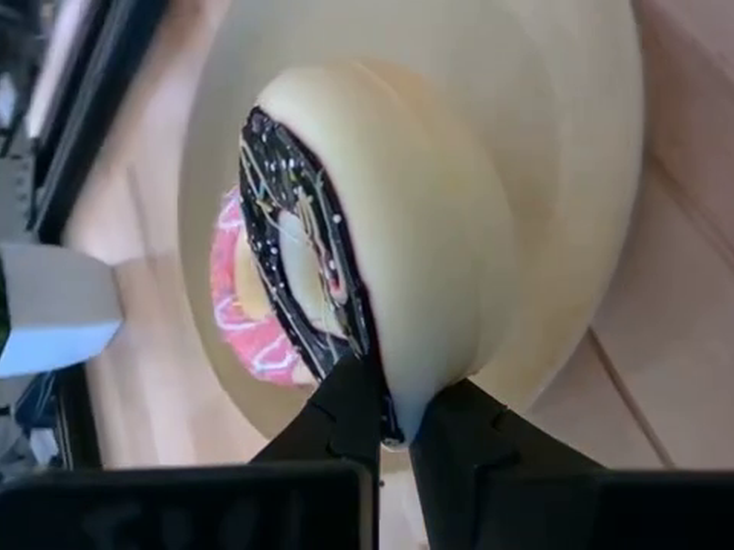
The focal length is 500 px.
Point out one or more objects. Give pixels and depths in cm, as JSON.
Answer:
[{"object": "beige plate", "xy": [578, 184], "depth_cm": 13.3}, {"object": "dark-brown-frosted donut", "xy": [379, 229], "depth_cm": 8.5}]

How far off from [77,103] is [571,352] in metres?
0.390

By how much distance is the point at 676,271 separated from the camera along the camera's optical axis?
0.121 meters

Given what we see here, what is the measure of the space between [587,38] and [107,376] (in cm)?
36.8

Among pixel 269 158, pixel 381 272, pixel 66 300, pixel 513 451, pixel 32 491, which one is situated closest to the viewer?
pixel 32 491

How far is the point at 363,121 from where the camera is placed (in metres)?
0.092

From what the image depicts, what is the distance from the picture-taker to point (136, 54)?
0.333 meters

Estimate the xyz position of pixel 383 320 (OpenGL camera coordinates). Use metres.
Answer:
(0.003, -0.008, -0.085)

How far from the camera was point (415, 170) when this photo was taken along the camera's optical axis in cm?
9.0

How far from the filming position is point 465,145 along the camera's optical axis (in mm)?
99

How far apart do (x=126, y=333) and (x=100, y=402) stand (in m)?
0.071

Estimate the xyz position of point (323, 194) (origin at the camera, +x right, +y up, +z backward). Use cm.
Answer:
(-0.8, 1.5, -9.2)

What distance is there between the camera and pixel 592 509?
39mm

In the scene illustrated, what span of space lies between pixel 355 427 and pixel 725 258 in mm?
98

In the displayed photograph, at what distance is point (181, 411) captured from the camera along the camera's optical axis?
0.934 ft

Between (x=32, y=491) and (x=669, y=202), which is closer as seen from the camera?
(x=32, y=491)

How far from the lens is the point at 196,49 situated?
292mm

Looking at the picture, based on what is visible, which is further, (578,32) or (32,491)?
(578,32)
